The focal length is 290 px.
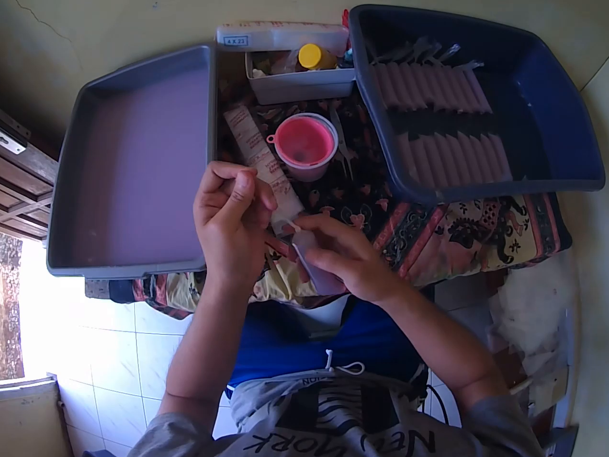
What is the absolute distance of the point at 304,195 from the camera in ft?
1.56

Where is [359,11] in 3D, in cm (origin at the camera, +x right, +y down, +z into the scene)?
(10.4, -35.9, 38.7)

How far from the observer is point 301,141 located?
424 millimetres

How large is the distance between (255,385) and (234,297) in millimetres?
306

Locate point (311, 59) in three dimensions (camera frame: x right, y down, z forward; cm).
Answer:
(1.7, -27.7, 42.8)

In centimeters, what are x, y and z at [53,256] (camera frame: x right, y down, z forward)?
(-38.6, 4.9, 33.2)

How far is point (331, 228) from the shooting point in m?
0.31

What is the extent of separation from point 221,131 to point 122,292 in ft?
1.11

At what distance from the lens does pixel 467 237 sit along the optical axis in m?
0.45

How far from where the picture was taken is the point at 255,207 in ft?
0.88

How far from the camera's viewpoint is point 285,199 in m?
0.46

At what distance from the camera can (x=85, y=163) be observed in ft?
1.25

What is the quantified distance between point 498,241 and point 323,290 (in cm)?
34.1

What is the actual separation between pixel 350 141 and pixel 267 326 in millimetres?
429

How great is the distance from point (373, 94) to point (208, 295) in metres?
0.32

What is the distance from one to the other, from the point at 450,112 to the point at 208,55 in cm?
45.8

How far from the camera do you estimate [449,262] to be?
0.44 metres

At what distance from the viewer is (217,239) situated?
252 millimetres
